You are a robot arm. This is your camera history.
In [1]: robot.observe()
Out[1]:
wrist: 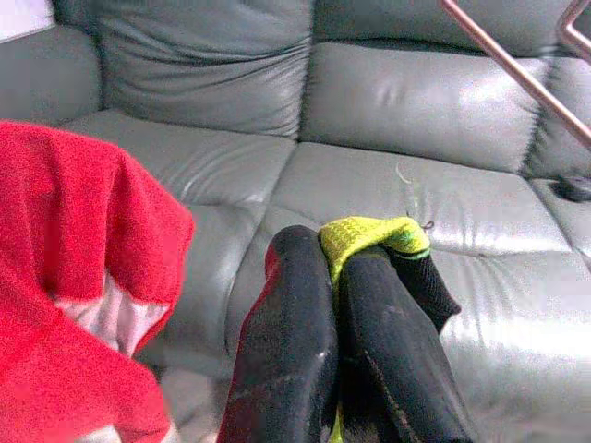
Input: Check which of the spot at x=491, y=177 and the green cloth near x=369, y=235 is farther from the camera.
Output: The spot at x=491, y=177
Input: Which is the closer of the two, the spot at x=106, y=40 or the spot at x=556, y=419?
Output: The spot at x=556, y=419
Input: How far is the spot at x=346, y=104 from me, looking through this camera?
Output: Roughly 87.2 centimeters
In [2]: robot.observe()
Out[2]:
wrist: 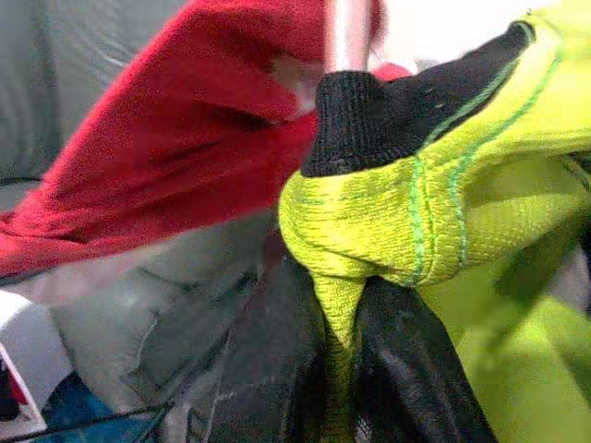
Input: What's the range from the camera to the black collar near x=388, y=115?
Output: Roughly 7.1 centimeters
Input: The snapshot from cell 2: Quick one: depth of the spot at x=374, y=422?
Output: Roughly 6.3 centimeters
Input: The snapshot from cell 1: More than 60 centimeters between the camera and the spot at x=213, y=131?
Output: Yep
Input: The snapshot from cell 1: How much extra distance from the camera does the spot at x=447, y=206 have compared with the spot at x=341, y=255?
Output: Roughly 63.9 centimeters
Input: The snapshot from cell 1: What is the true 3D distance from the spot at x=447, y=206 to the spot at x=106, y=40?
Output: Roughly 85.9 centimeters
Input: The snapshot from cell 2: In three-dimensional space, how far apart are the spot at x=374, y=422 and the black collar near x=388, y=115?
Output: Roughly 5.4 centimeters
